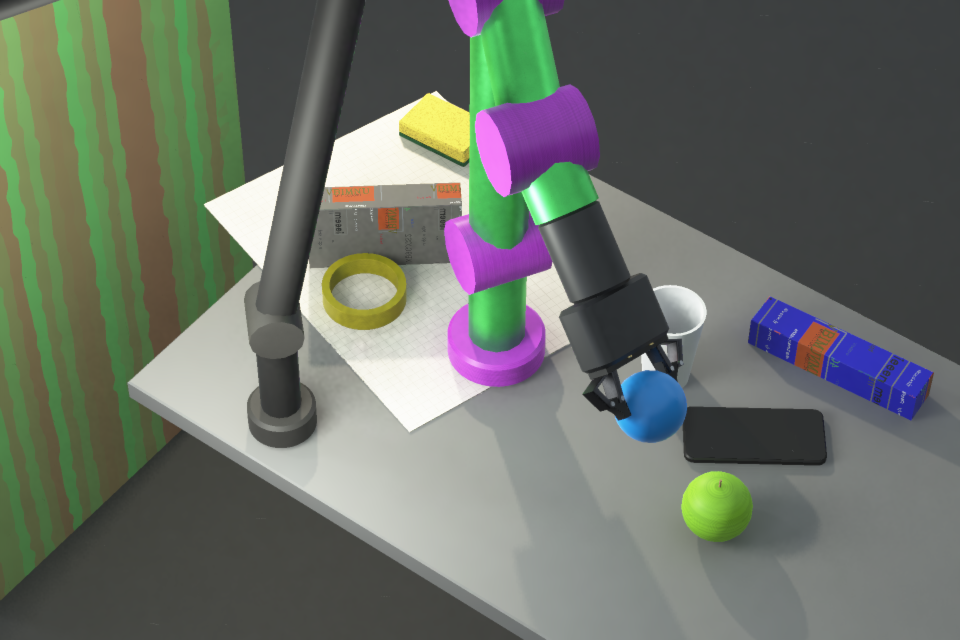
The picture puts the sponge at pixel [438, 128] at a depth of 9.2ft.
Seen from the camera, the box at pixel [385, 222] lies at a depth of 8.6ft.
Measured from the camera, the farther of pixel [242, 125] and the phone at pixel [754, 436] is pixel [242, 125].
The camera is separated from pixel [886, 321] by 11.8ft.
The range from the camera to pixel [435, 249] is 8.8ft.
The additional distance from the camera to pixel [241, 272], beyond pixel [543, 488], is 3.0ft.
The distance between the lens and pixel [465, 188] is 9.1ft.
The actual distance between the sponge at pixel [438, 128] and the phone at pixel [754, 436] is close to 1.8ft.
